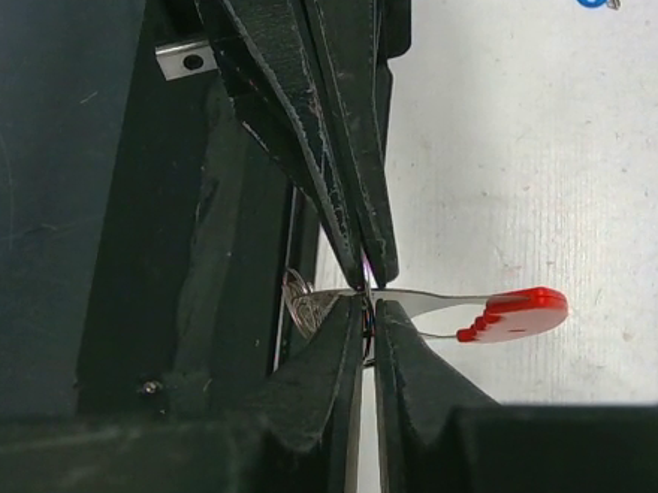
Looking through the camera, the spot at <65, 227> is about 43.9 cm away.
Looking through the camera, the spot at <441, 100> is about 39.7 cm away.
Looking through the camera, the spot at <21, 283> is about 43.6 cm away.
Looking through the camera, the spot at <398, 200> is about 38.7 cm away.
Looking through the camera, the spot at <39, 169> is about 45.7 cm away.
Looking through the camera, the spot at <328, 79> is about 13.2 cm away.
